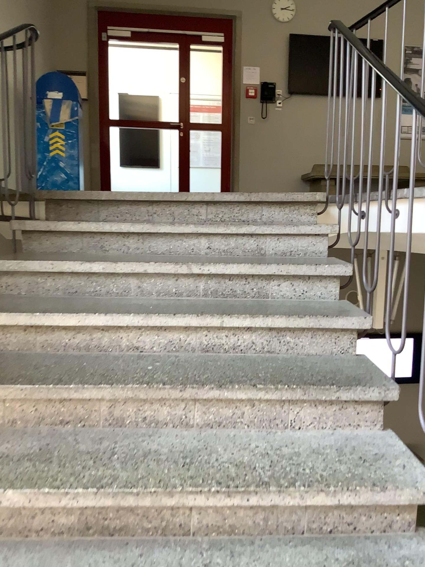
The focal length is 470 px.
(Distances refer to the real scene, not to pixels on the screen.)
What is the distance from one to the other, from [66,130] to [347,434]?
146 inches

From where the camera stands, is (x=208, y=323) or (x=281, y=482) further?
(x=208, y=323)

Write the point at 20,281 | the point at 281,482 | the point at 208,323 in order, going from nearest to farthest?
the point at 281,482, the point at 208,323, the point at 20,281

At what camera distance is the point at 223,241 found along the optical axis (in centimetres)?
240

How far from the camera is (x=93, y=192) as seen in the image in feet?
8.85

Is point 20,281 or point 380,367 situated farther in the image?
point 20,281

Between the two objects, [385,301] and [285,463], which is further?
[385,301]

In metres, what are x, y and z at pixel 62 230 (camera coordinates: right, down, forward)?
(-0.79, -0.25, 2.48)

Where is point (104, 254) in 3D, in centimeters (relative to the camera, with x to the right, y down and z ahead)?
(-53, -11, 231)

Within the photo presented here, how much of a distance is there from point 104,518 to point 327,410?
0.75 metres

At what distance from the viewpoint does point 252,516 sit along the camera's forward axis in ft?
4.14

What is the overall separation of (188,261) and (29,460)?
117 centimetres

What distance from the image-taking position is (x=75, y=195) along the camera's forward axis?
105 inches

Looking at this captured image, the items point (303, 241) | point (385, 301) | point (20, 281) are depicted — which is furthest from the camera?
point (303, 241)

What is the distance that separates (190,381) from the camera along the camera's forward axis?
5.05 feet

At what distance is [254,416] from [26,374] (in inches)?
30.4

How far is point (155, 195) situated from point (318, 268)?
102 centimetres

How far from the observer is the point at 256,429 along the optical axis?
59.9 inches

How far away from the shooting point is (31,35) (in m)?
2.81

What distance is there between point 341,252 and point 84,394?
1.36m

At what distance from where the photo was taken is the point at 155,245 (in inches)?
93.2

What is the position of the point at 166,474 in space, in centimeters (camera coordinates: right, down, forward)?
(-12, 53, 127)

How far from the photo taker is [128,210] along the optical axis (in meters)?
2.62
